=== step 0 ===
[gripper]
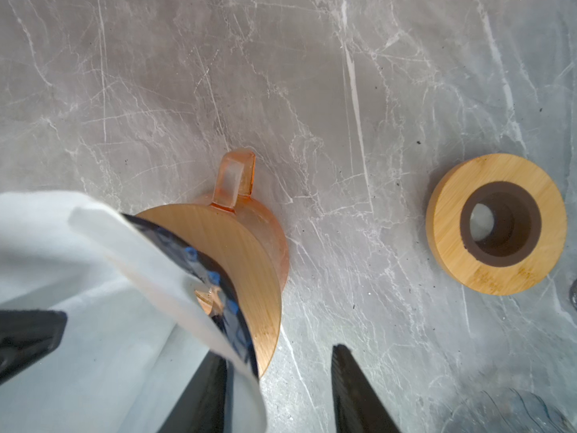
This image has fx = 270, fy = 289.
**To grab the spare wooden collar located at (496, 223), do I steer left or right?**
Going by the photo, right.

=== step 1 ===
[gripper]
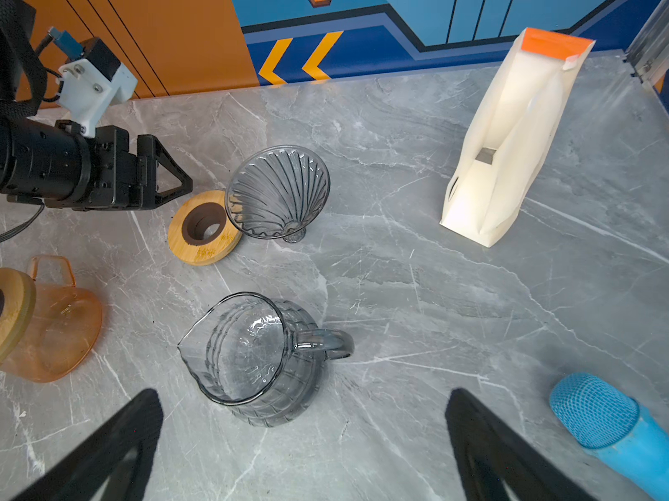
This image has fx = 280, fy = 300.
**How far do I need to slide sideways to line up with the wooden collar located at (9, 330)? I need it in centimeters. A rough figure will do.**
Looks like 26 centimeters to the left.

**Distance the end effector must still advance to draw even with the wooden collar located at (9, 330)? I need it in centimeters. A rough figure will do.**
Around 13 centimeters forward.

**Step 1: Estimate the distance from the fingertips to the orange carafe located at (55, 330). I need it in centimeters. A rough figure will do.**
42 centimeters, roughly.

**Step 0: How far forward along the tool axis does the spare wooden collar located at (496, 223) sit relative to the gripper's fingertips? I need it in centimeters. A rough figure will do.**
Looks like 13 centimeters.

